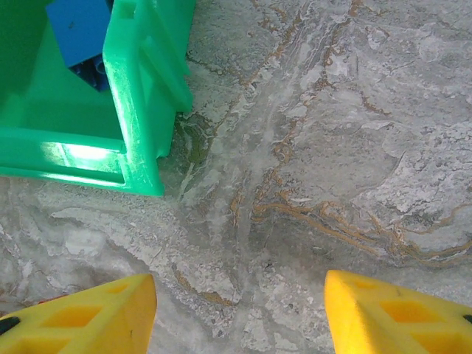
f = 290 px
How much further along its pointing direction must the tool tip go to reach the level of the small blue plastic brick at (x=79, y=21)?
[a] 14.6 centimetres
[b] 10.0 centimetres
b
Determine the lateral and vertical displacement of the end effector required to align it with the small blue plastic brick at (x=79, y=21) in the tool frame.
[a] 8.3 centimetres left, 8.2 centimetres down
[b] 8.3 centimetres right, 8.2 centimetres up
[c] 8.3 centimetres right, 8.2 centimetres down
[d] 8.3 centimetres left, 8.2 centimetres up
d
